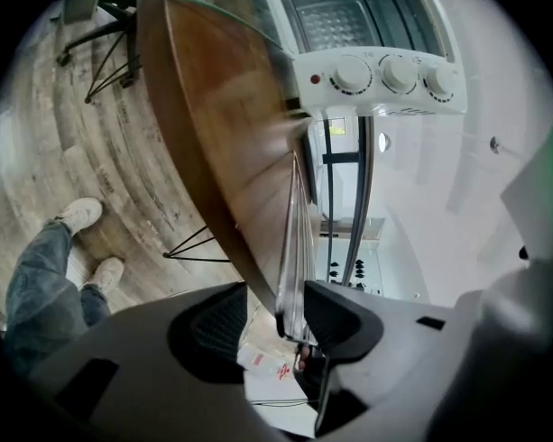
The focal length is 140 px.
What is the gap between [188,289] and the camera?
2.334 ft

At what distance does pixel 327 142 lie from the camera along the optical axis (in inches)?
24.64

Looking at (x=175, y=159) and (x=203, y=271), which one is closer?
(x=175, y=159)

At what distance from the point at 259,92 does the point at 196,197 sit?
108 mm

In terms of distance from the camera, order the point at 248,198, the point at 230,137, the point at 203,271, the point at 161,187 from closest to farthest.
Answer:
the point at 230,137
the point at 248,198
the point at 161,187
the point at 203,271

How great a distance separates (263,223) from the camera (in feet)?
0.397

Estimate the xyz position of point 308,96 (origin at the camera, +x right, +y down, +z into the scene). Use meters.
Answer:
(0.040, -0.154, 0.130)

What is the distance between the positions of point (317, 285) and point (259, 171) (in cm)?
9.0

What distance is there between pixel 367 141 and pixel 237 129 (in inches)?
29.08

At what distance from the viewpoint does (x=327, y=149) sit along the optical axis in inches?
25.47

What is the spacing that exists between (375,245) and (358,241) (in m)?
3.719

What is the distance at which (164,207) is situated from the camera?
0.589 m

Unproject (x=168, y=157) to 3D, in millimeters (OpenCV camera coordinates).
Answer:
(-586, -342, 570)

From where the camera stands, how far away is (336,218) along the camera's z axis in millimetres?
2590

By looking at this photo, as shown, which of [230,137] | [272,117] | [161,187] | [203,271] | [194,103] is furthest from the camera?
[203,271]

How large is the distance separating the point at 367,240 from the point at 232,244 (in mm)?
4675

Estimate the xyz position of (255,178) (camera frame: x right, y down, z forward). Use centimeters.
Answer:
(-1.5, -3.1, 9.5)

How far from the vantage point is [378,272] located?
10.394ft

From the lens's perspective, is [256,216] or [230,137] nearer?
[230,137]

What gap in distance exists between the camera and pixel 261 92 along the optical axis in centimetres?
9.4

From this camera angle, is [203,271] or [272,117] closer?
[272,117]

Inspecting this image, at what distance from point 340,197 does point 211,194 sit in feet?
8.385

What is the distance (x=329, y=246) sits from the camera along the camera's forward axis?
3.575 ft
